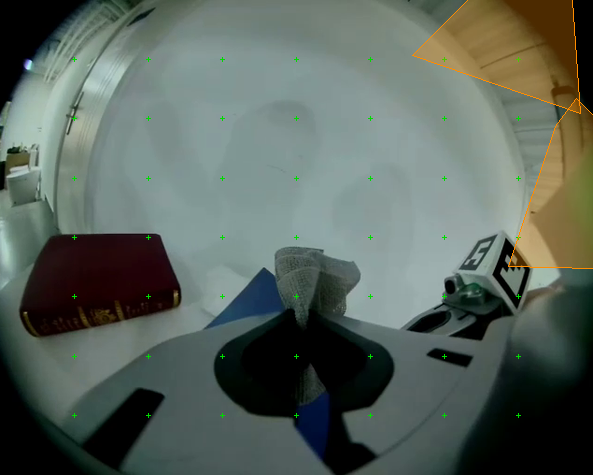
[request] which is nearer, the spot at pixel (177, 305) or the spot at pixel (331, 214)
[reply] spot at pixel (177, 305)
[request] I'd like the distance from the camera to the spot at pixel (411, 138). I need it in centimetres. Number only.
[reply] 28.8
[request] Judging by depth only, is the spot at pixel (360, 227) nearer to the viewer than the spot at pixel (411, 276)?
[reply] yes
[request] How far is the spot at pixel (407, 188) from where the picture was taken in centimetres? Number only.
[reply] 32.5
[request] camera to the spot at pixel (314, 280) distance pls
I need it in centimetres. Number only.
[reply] 10.6
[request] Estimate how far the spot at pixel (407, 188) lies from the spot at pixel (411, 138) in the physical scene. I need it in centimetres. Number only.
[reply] 15.1
